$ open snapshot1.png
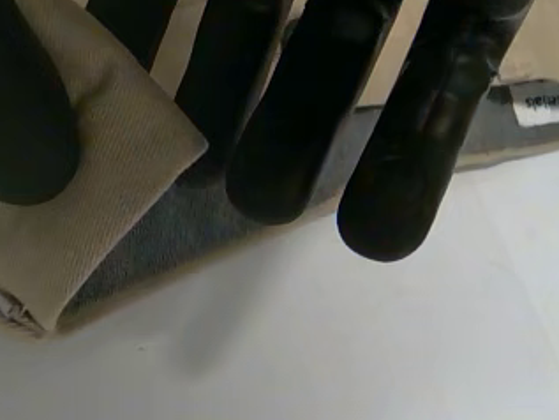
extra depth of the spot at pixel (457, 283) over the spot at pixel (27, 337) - 0.077 metres
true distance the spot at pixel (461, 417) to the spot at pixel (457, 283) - 0.042 metres
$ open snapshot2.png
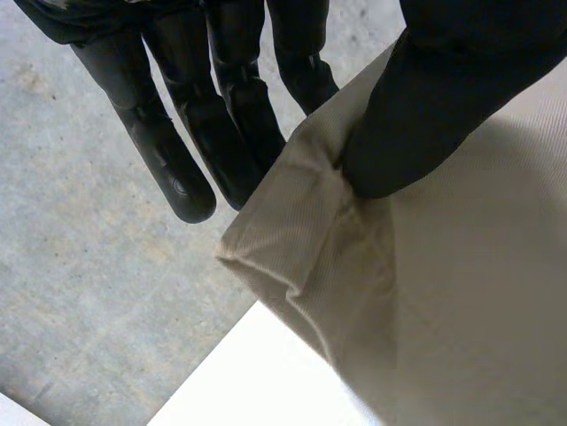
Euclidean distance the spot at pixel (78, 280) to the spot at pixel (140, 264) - 0.094 metres
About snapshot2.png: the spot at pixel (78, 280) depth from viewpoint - 0.533 metres
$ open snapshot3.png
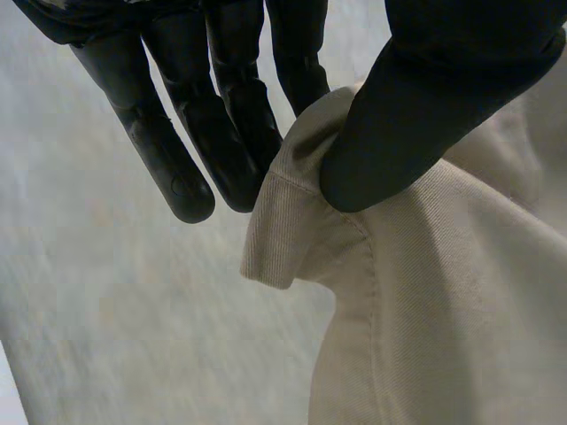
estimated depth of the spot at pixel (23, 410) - 0.582 metres
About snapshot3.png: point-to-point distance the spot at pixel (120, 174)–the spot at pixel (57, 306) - 0.269 metres
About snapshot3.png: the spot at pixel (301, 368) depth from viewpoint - 0.680 metres
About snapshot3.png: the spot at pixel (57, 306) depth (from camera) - 0.627 metres
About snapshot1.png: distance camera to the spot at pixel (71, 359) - 0.161 metres
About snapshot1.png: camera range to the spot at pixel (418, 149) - 0.120 metres
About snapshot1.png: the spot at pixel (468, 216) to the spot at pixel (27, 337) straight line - 0.153 metres
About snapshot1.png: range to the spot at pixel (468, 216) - 0.246 metres
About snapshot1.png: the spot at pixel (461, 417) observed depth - 0.217 metres
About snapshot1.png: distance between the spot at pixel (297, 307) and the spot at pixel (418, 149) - 0.089 metres
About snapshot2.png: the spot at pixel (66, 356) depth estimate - 0.545 metres
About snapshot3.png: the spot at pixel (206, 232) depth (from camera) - 0.696 metres
